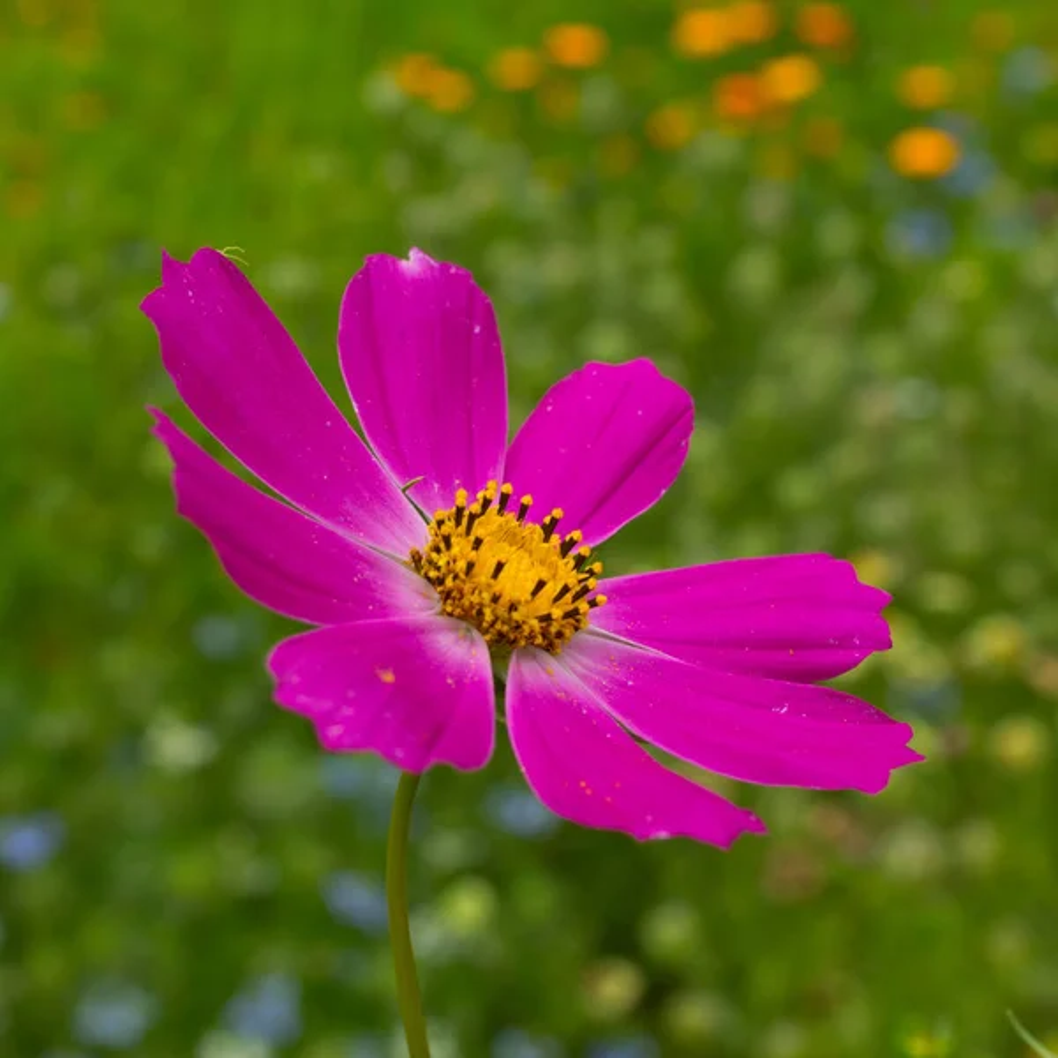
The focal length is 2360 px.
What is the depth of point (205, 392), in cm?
18.0
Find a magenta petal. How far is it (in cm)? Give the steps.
Location: (743, 718)
Edges: (566, 665), (919, 757)
Size in the image = sqrt((919 - 566)**2 + (757 - 665)**2) = 365 px
True size ~ 2.9 cm
Depth = focal length * true size / size in the image = 2360 * 2.9 / 365 = 18.8 cm
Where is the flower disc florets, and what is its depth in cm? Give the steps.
Location: (510, 572)
Edges: (431, 522), (586, 618)
Size in the image = sqrt((586 - 431)**2 + (618 - 522)**2) = 182 px
True size ~ 1.6 cm
Depth = focal length * true size / size in the image = 2360 * 1.6 / 182 = 20.7 cm
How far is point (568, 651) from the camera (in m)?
0.201
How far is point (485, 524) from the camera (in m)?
0.204
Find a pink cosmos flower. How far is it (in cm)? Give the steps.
Location: (503, 563)
Edges: (143, 304), (873, 790)
Size in the image = sqrt((873 - 143)**2 + (790 - 304)**2) = 877 px
True size ~ 7.3 cm
Depth = focal length * true size / size in the image = 2360 * 7.3 / 877 = 19.6 cm
